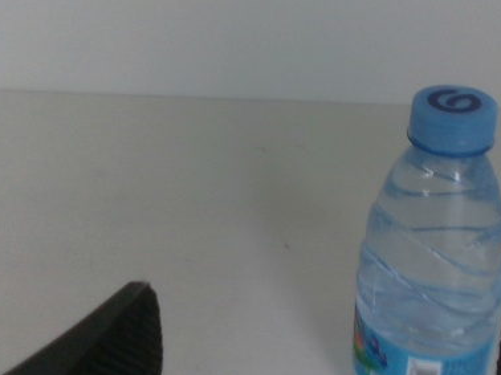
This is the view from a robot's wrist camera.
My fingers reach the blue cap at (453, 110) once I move 4.5 cm to the right, 1.6 cm up and 9.8 cm forward.
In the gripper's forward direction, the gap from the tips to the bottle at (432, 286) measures 10.1 cm.
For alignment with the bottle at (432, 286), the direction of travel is right.
